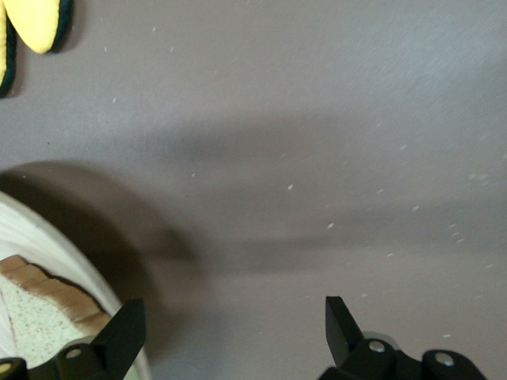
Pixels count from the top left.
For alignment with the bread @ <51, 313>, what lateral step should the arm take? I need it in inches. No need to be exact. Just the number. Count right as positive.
-5

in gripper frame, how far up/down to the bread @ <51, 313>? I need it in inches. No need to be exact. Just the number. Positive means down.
1

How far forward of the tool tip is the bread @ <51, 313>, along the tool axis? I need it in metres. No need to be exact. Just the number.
0.03

